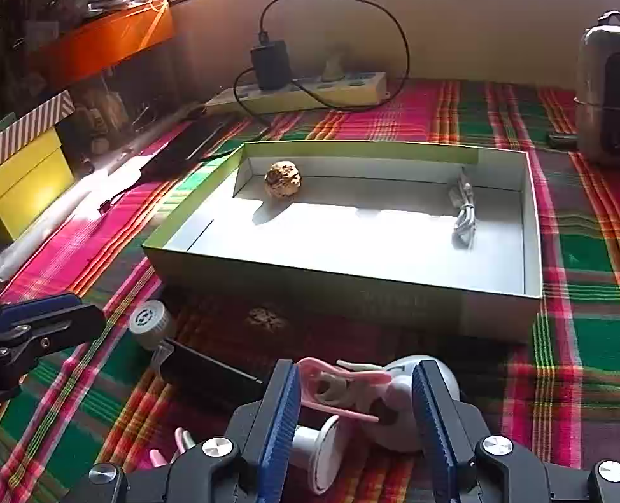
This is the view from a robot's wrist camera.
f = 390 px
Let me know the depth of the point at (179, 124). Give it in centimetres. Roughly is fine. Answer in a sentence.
The point at (179, 124) is at a depth of 60 cm.
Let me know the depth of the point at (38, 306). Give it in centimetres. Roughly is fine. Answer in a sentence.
The point at (38, 306) is at a depth of 18 cm.
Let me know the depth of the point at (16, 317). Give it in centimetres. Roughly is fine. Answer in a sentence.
The point at (16, 317) is at a depth of 17 cm.
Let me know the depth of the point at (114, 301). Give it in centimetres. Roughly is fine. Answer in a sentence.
The point at (114, 301) is at a depth of 27 cm.
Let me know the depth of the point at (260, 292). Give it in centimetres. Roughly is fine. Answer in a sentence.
The point at (260, 292) is at a depth of 23 cm.
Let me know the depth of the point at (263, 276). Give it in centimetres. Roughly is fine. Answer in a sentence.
The point at (263, 276) is at a depth of 22 cm.
